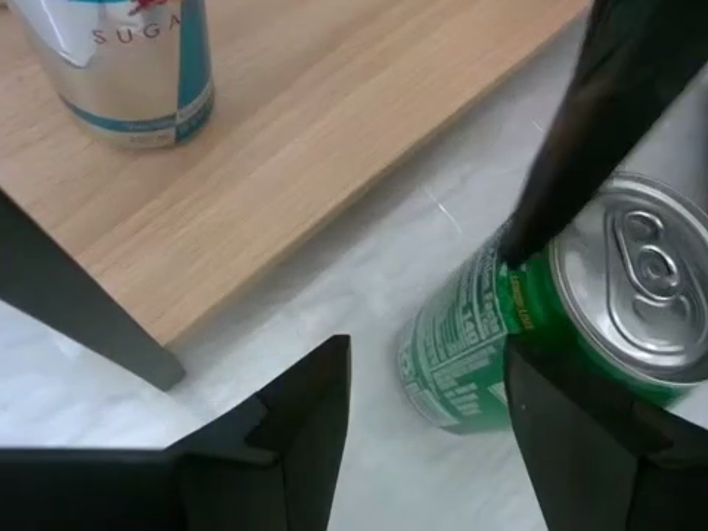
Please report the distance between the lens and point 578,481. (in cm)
about 7.0 cm
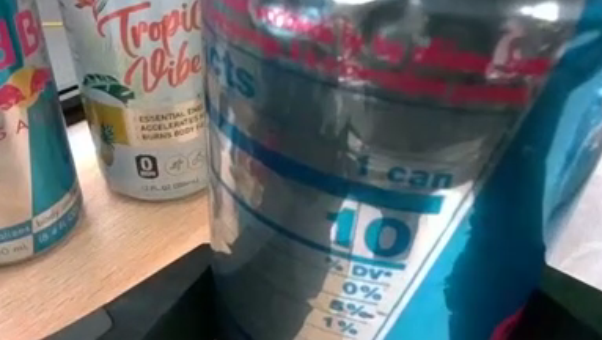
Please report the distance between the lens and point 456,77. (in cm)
about 5.2 cm
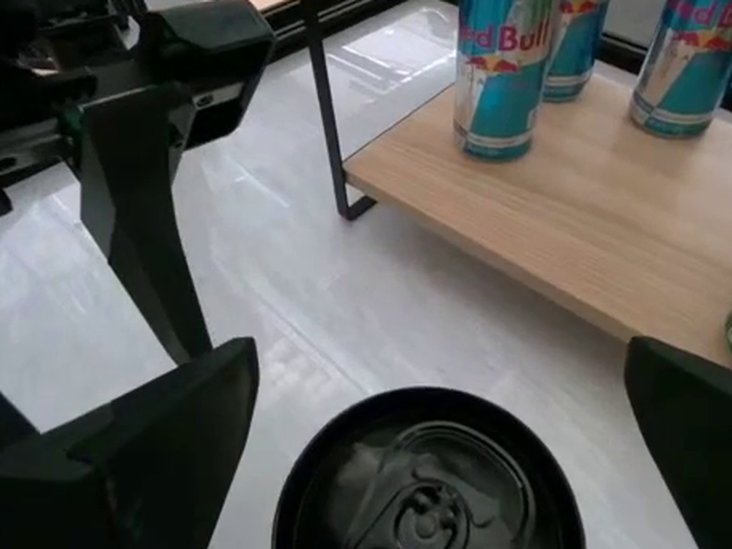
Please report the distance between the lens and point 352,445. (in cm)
about 10.5 cm
